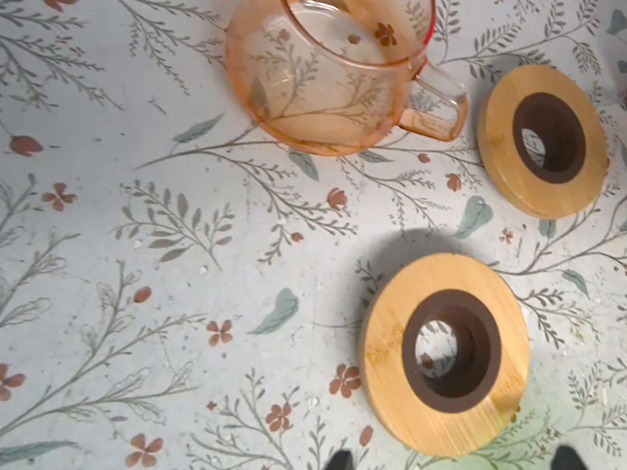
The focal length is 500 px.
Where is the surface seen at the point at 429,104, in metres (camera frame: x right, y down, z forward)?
(0.077, -0.080, 0.316)

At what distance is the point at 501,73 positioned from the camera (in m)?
0.332

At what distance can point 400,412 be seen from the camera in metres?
0.256

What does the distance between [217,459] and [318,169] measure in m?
0.144

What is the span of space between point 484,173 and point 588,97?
0.095m

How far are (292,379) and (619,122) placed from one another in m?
0.301

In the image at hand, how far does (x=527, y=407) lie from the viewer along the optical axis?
0.973 feet

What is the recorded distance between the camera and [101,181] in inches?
10.82

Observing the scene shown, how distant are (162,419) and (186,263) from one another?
0.067 metres

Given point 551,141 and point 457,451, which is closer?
point 457,451

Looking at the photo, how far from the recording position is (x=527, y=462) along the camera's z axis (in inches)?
11.47

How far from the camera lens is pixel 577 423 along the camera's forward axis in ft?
0.989

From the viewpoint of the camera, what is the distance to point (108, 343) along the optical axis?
10.45 inches

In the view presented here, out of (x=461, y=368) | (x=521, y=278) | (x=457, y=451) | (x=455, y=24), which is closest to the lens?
(x=457, y=451)

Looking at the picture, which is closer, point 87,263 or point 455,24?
point 87,263

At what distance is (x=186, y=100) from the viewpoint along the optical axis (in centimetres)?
28.8

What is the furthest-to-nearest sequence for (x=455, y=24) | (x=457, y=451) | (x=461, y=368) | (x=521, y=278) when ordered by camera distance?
(x=455, y=24)
(x=521, y=278)
(x=461, y=368)
(x=457, y=451)

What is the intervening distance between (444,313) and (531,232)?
91 mm

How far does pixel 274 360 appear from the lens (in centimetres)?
27.6

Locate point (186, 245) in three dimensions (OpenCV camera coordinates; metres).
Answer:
(-0.058, 0.004, 0.277)

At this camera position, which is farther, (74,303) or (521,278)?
(521,278)

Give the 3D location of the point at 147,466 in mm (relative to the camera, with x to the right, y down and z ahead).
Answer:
(-68, 96, 260)

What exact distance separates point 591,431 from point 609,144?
198 mm
